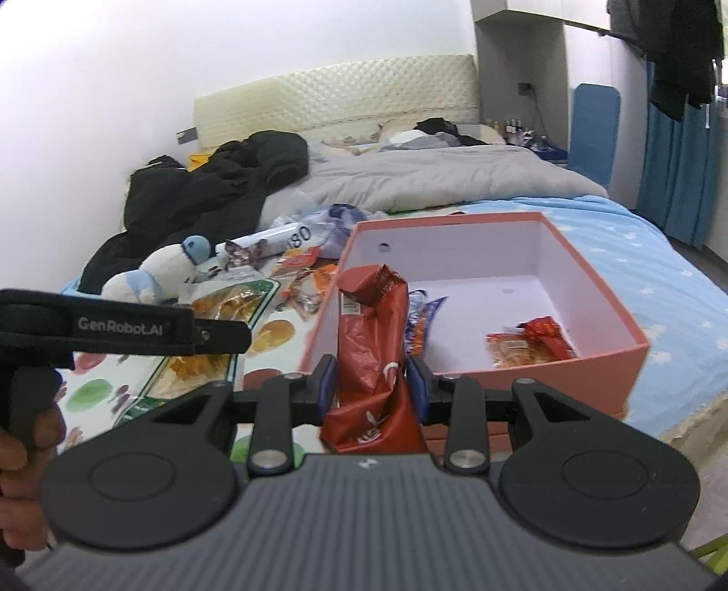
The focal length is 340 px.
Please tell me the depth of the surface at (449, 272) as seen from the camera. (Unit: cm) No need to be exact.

~55 centimeters

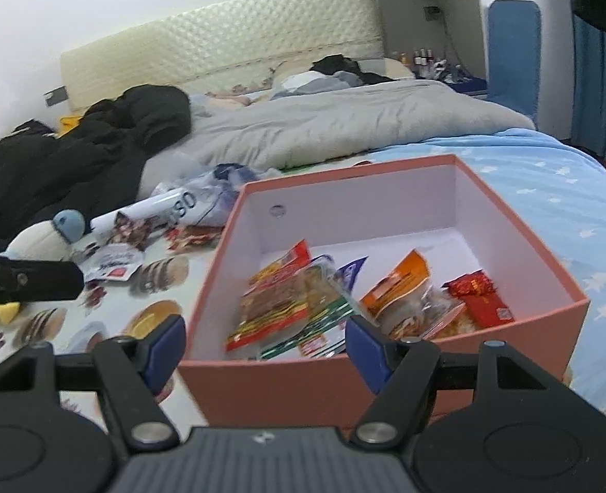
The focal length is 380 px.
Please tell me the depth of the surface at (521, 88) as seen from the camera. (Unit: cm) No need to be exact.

~142 centimeters

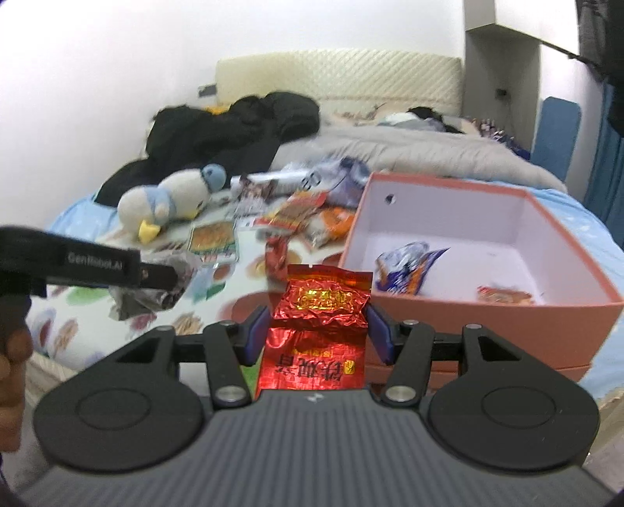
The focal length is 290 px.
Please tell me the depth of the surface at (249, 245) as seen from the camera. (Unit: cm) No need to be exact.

~52 centimeters

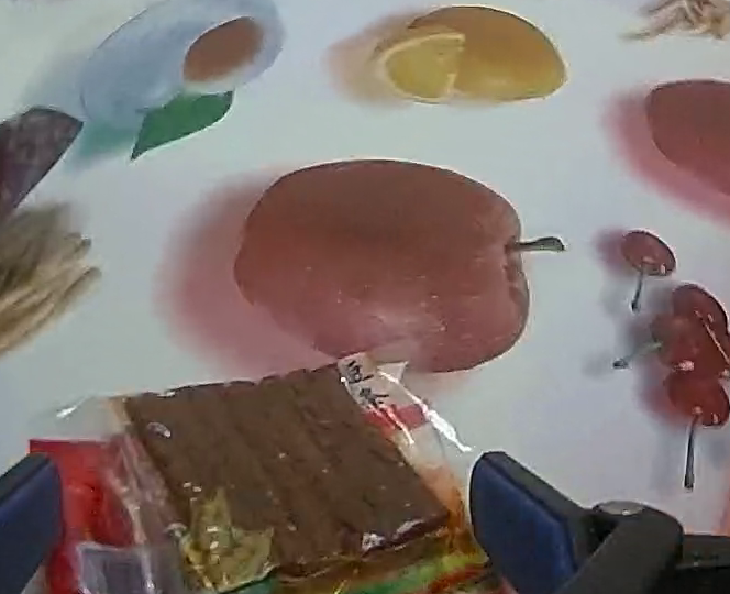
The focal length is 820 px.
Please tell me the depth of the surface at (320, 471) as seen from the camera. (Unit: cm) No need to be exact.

~14 centimeters

